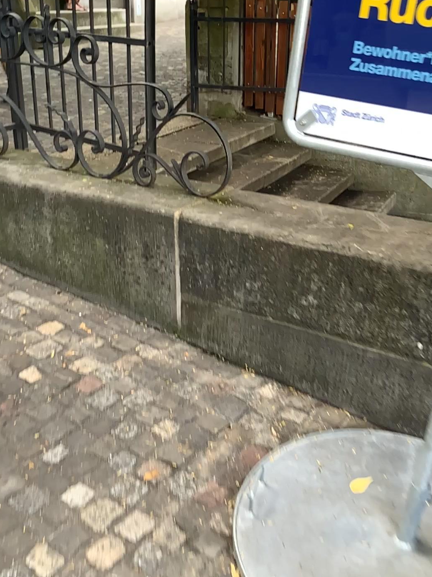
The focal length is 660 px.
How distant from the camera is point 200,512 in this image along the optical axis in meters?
1.91

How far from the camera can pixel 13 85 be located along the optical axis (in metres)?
3.76

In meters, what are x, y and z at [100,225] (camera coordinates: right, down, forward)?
(-0.49, -0.26, 2.78)

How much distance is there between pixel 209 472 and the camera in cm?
206

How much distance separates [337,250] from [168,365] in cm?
81

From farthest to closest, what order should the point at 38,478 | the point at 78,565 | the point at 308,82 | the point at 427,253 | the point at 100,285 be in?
the point at 100,285 → the point at 427,253 → the point at 38,478 → the point at 78,565 → the point at 308,82

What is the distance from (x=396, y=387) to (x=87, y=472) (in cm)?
106

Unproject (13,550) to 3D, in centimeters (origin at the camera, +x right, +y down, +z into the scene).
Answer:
(-53, 68, 174)

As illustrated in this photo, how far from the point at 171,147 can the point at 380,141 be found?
10.3 feet

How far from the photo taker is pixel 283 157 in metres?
4.81

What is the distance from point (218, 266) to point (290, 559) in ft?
3.71

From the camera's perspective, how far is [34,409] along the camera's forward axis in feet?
7.47

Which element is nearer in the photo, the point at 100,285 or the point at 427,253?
the point at 427,253

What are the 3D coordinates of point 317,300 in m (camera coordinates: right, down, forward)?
(0.36, 0.04, 2.32)

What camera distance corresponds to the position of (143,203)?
8.71ft

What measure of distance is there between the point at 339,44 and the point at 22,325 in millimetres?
1822

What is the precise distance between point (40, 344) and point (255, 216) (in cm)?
99

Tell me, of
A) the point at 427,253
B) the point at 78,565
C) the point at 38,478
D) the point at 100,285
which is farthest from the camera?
the point at 100,285

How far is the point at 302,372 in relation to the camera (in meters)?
2.45

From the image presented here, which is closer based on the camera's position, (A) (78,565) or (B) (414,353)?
(A) (78,565)

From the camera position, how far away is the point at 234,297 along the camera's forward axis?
252cm

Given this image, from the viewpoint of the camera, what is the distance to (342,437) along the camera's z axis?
2204 mm

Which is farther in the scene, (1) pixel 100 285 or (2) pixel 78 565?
(1) pixel 100 285
